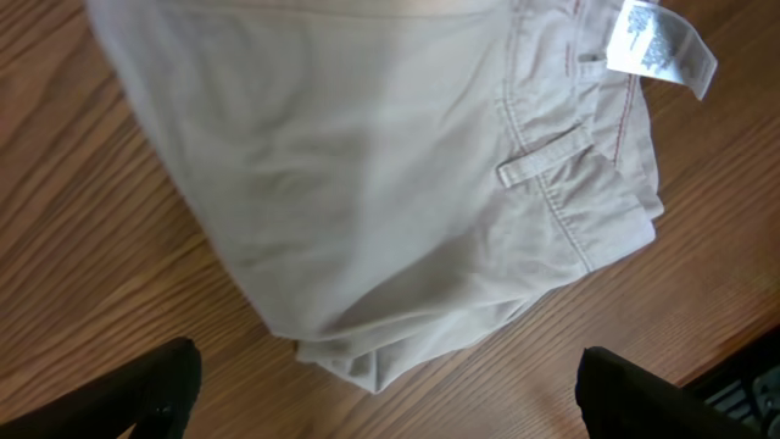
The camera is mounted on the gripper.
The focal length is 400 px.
Give the straight-line distance between the small white label and the tool tip. (Unit: metres) No need to be exact.
=> 0.24
Q: fingertip offset to the cloth at [402, 139] in gripper frame? (Unit: metres) No need to be exact. Count left and down and forward as positive.
=> [-0.01, -0.03, 0.11]
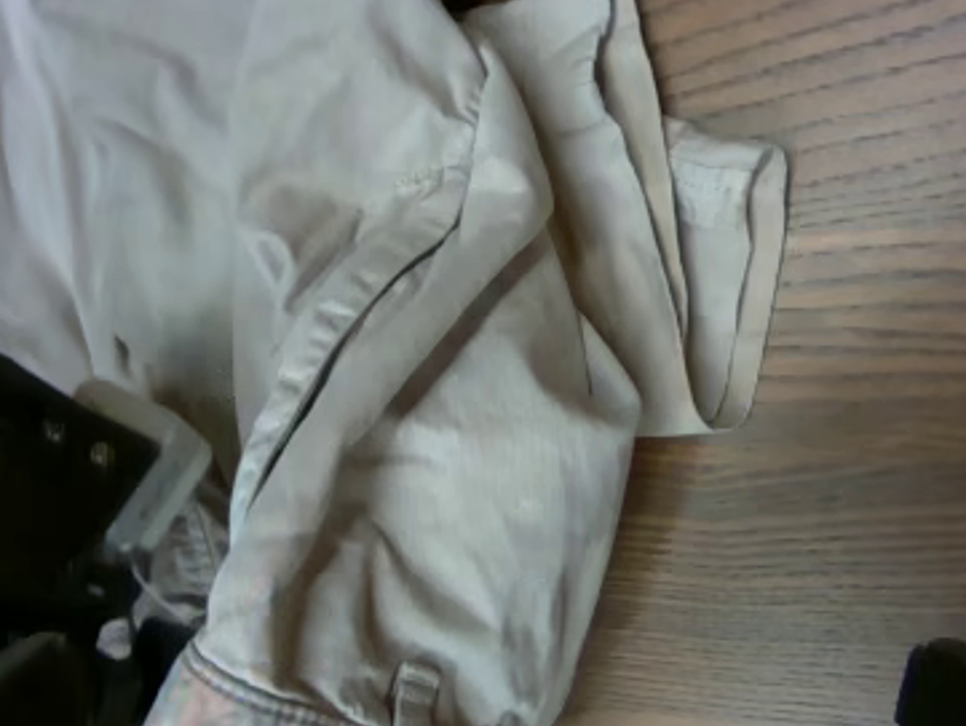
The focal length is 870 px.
Give the straight-line distance between the cloth at [325, 210] and the tool tip. (Unit: metres) No need to be exact.
=> 0.23
